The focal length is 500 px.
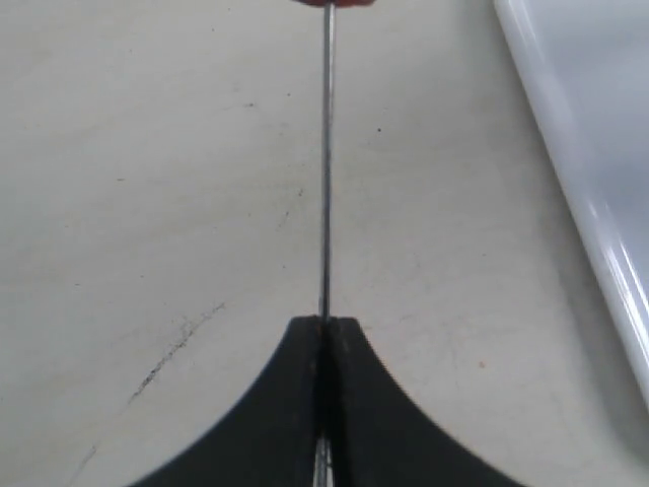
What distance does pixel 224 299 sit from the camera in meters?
0.251

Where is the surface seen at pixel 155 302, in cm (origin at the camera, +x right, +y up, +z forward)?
(-8.5, -4.2, 25.7)

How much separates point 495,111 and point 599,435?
15.4 centimetres

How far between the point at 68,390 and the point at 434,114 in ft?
0.760

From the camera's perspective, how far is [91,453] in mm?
243

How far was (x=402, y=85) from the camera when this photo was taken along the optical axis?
0.867 feet

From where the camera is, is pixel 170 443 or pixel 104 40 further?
pixel 104 40

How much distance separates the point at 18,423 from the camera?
253 millimetres

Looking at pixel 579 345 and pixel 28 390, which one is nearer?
pixel 579 345

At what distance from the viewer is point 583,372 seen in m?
0.217

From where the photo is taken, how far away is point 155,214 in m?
0.269

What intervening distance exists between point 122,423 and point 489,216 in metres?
0.204

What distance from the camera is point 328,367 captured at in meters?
0.103

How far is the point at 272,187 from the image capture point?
262 mm

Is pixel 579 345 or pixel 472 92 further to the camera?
pixel 472 92

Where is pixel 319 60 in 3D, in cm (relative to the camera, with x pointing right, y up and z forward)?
(-0.1, 8.9, 27.6)

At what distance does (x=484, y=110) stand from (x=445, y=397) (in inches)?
5.53

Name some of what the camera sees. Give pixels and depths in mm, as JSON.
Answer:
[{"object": "skewer", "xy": [325, 163], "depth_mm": 257}]
